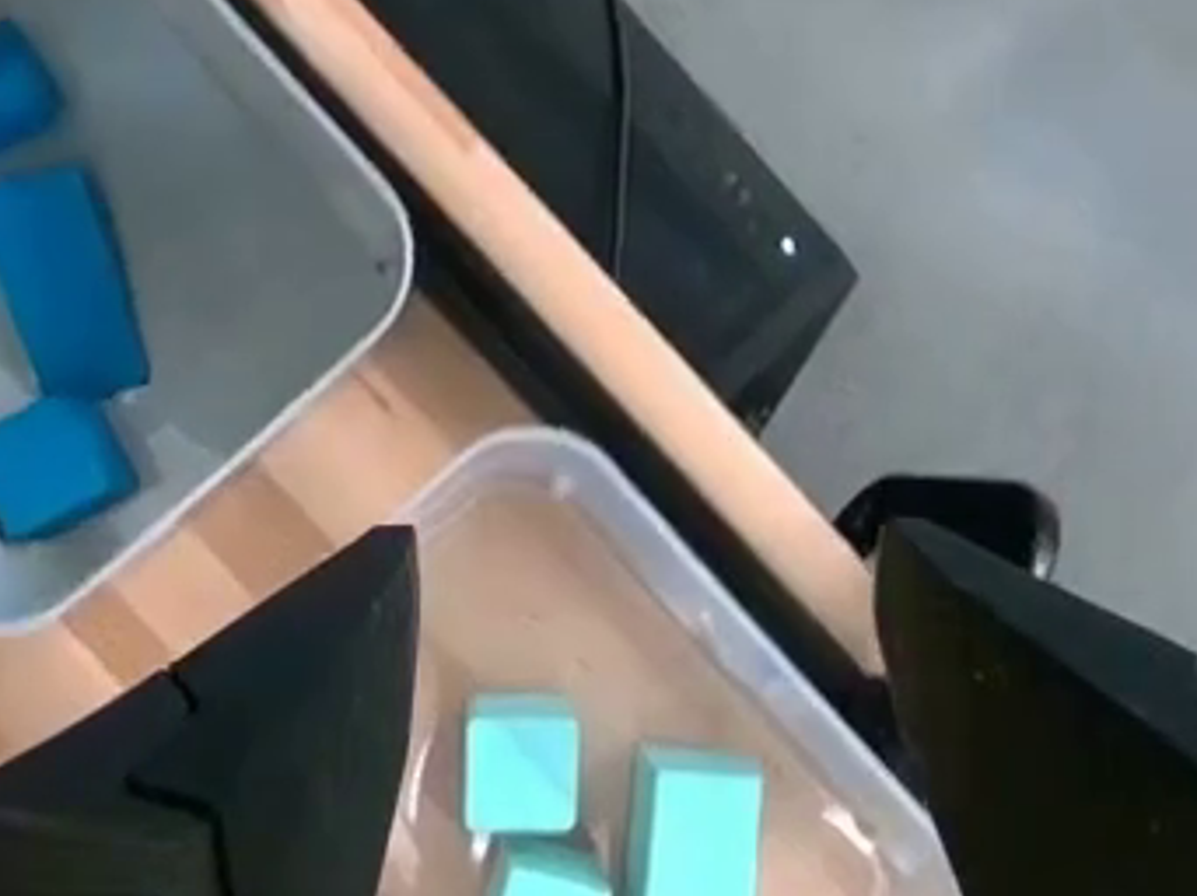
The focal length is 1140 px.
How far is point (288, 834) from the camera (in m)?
0.070
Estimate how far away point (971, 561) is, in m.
0.094
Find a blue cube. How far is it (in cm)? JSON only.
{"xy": [47, 460], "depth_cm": 29.9}
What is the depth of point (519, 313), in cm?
33.3
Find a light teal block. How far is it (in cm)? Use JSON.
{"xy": [519, 733], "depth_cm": 30.0}
